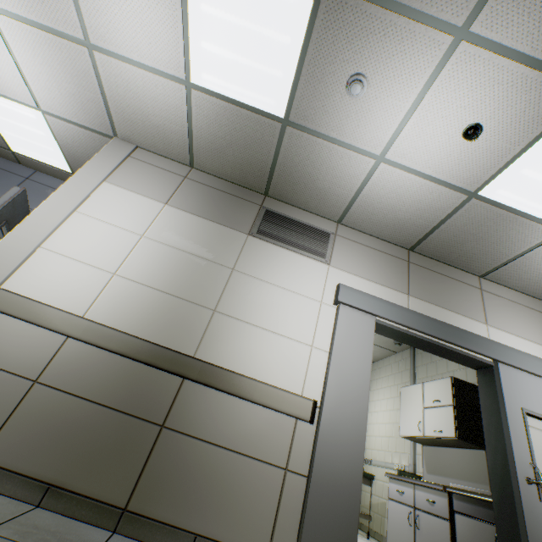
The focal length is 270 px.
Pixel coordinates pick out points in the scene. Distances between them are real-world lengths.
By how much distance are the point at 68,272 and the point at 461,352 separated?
4.02m

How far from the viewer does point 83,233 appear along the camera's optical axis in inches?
106

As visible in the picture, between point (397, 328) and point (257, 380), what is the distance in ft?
5.28

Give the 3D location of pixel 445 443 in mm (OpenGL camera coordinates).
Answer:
(2522, -2498, -3928)

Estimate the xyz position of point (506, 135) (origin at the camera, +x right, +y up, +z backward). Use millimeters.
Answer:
(1929, 1109, -2225)

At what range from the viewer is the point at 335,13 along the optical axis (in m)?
1.93

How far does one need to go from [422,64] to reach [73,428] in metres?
3.68

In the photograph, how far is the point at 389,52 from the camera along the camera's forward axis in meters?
2.01

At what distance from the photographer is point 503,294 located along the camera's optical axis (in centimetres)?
352

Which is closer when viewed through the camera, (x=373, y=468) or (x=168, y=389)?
(x=168, y=389)

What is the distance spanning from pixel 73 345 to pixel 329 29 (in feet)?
10.3

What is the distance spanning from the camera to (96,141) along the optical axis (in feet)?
11.6

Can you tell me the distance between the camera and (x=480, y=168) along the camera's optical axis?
248 cm

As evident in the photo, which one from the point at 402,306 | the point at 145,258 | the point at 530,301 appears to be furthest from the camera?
the point at 530,301

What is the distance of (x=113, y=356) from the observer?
2219 mm

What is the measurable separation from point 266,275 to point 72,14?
2939 mm

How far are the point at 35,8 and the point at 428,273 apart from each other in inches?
192

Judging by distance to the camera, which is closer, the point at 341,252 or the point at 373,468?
the point at 341,252

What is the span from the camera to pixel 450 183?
2.69 m

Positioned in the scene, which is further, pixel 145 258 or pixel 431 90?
pixel 145 258

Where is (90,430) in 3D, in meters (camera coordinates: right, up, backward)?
(-1.30, -1.15, -1.95)

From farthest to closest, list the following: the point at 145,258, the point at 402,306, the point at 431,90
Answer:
the point at 402,306, the point at 145,258, the point at 431,90

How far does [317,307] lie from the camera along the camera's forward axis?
284 cm
